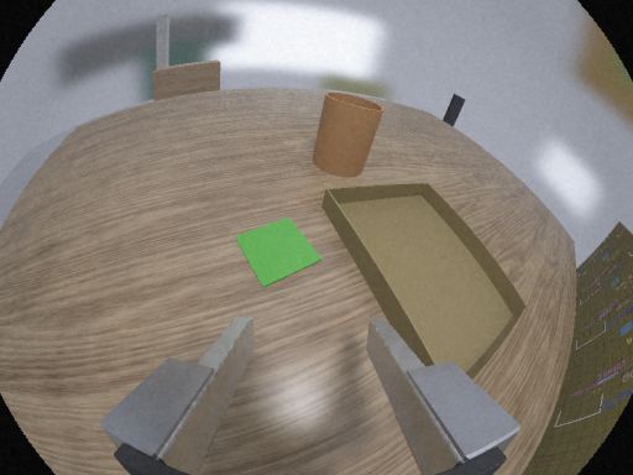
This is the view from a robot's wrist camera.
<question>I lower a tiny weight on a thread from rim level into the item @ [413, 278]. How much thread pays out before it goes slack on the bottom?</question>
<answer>0.025 meters.</answer>
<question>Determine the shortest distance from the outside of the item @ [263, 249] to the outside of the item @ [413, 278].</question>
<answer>0.032 meters.</answer>
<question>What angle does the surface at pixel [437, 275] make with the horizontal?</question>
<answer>0°.</answer>
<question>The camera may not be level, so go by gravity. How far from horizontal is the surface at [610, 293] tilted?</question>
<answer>90°.</answer>
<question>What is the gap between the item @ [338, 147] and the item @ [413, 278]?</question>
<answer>0.056 meters.</answer>
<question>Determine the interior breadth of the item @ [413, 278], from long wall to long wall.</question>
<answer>0.183 meters.</answer>
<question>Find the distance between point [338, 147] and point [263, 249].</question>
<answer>0.179 meters.</answer>
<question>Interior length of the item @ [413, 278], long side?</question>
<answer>0.240 meters.</answer>
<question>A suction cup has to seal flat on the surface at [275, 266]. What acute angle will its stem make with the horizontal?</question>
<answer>90°.</answer>
